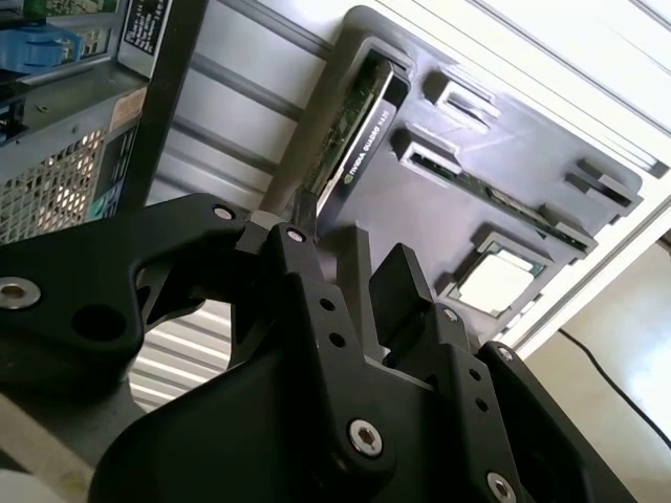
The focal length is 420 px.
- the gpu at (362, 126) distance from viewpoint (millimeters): 179
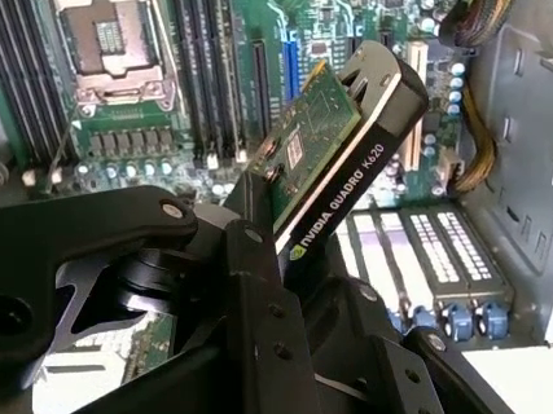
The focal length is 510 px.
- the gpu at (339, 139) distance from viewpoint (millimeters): 129
